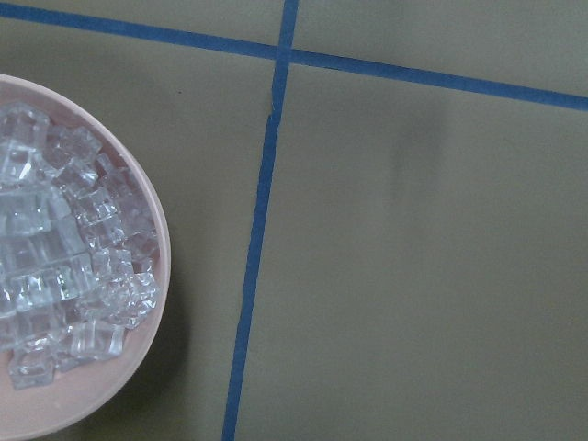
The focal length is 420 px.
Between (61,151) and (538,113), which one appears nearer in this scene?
(61,151)

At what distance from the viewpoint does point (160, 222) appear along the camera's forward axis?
23.4cm

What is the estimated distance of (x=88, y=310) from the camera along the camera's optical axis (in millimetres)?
276

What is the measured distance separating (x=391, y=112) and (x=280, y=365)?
214 millimetres

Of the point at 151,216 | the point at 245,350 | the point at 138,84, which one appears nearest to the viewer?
the point at 151,216

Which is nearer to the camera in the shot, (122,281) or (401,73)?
(122,281)

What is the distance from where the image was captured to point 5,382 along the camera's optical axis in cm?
27.8

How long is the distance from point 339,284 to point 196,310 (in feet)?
0.37

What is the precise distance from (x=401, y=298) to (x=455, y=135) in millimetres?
132

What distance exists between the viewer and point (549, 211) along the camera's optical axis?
332 mm

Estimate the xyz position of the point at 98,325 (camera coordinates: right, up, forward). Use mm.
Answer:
(-129, -70, 278)

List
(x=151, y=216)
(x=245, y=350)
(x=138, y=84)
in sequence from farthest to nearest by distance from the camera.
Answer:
(x=245, y=350) → (x=138, y=84) → (x=151, y=216)

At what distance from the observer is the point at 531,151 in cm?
32.6

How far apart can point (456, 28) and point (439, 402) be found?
0.29 meters

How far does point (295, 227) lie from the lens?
1.069 ft

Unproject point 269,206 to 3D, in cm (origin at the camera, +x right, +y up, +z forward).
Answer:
(-1.9, 1.0, 32.4)

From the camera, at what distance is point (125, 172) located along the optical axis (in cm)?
28.1

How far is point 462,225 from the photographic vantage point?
0.33 meters

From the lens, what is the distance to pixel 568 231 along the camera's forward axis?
33.4 centimetres

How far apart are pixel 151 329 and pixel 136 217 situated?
0.241ft

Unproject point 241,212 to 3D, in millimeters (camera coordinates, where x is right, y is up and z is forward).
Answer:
(-41, 5, 323)

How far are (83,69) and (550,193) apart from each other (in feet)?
1.20

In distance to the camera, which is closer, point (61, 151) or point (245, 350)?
point (61, 151)
